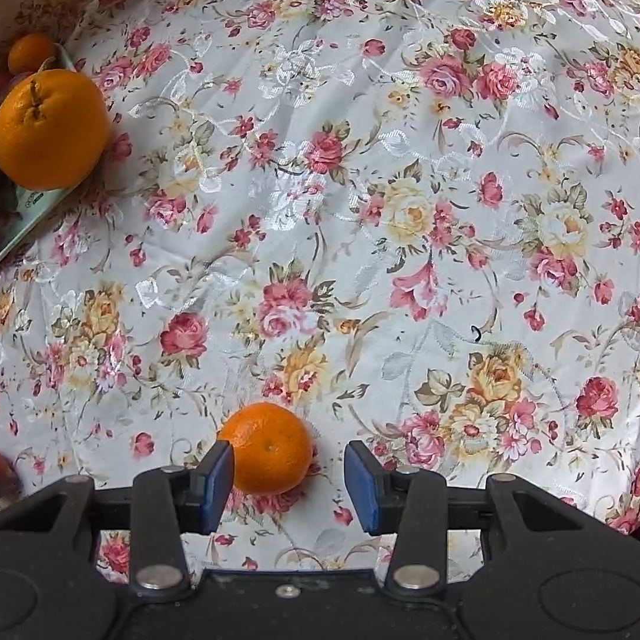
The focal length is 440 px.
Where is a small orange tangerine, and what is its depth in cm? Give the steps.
Position in the image: (270, 448)
Edge pixels: (252, 404), (284, 492)
Apparent size = sqrt((284 - 252)**2 + (492 - 404)**2) = 94 px
Actual size ~ 4.0 cm
Distance from the camera = focal length * actual size / apparent size = 440 * 4.0 / 94 = 18.7 cm
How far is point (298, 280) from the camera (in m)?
0.204
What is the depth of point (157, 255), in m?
0.218
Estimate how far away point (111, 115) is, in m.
0.223
